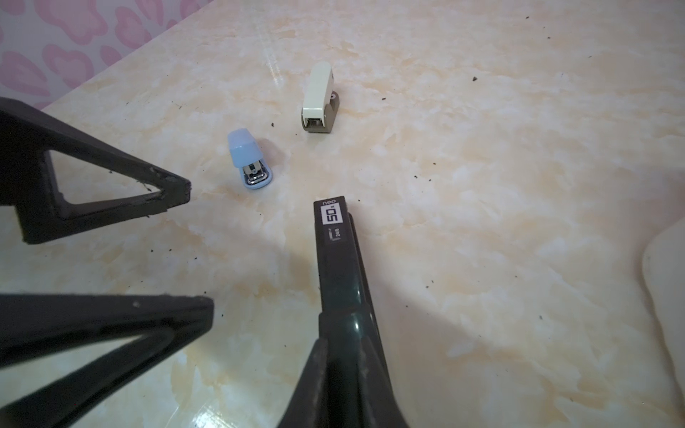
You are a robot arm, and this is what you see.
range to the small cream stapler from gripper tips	21.0 centimetres
